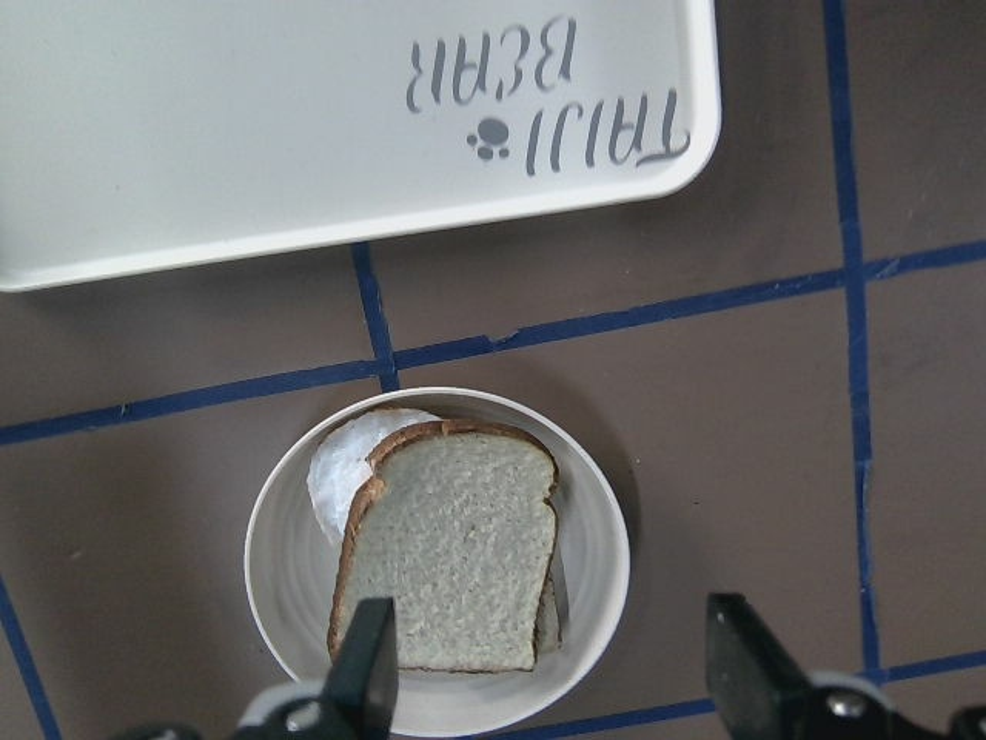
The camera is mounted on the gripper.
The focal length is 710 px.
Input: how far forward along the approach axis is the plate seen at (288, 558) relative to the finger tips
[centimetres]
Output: That'd be 22.1 cm.
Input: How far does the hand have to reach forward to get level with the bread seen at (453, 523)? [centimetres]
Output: The bread seen at (453, 523) is 18.5 cm ahead.
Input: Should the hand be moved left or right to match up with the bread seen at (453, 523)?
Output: Left!
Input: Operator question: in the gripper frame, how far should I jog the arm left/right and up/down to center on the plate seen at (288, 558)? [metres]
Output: To line the gripper up with the plate seen at (288, 558) in its own frame, it should move 0.125 m left and 0.064 m down.
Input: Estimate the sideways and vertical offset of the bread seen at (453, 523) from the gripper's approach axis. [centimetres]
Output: The gripper should go 3.3 cm left and 3.4 cm down.
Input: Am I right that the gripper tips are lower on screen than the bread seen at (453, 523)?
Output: Yes.
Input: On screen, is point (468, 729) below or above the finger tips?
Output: In the photo, point (468, 729) is below the finger tips.
